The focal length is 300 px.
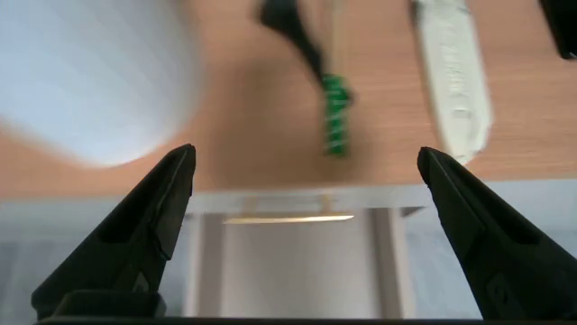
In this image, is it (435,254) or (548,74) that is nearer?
(548,74)

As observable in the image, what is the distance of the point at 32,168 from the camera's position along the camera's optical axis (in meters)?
0.283

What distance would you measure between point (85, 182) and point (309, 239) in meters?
0.445

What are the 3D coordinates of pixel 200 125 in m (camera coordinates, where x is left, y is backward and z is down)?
(0.081, -0.278, -0.036)

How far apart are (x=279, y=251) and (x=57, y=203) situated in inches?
16.86

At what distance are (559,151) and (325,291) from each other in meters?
0.465

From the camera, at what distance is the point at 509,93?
10.22 inches

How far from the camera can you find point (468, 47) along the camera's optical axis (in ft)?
0.907

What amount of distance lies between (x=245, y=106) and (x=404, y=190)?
16.1cm

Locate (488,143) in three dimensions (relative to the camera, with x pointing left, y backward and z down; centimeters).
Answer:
(-16.7, -24.4, -1.6)

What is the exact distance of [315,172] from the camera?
24.9cm

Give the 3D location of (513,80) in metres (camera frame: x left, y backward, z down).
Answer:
(-0.204, -0.264, -0.074)

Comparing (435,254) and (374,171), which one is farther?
(435,254)

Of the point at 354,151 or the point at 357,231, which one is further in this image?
the point at 357,231

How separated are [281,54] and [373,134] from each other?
12.4cm

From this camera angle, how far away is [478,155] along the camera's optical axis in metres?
0.241

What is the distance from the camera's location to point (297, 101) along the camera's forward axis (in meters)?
0.276

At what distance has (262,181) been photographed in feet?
0.823

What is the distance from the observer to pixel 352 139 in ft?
0.840

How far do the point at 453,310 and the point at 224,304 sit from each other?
66.4cm

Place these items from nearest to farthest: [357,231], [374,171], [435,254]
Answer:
[374,171] → [357,231] → [435,254]

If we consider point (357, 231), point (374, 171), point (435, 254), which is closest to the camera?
point (374, 171)

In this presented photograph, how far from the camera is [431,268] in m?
0.881
